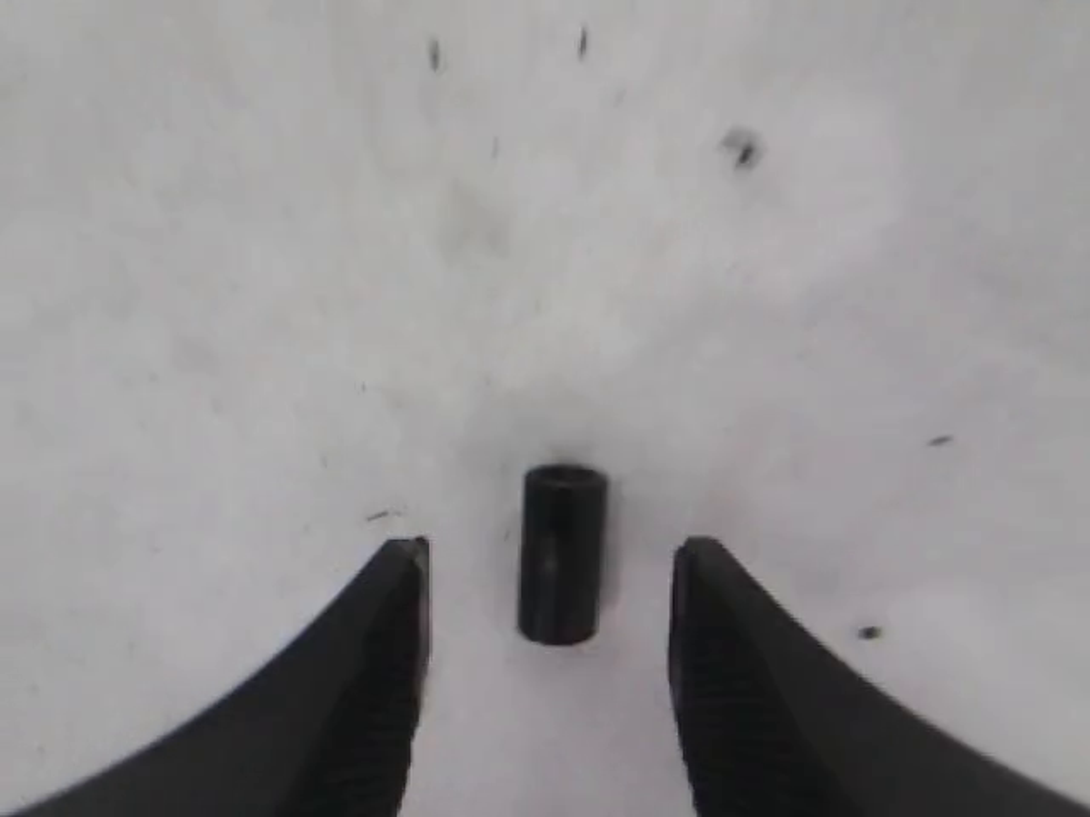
Give the true size of the black sleeve along its longest axis. [cm] Just the number. -> 4.3
Work out how far the black sleeve is from the camera's viewpoint. [cm] Just the number. -> 19.7
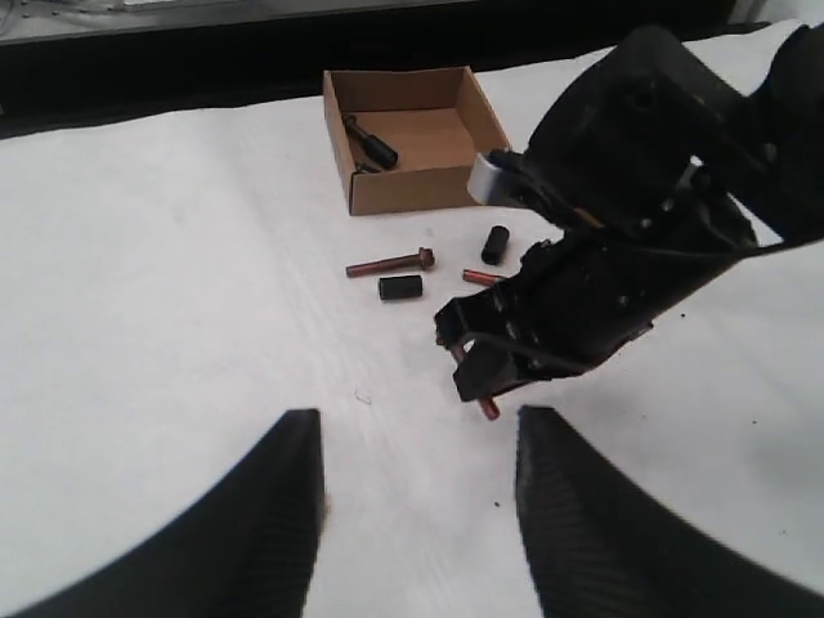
Work out how far the cardboard box is from the camera's viewpoint. [cm] Just the number. -> 55.7
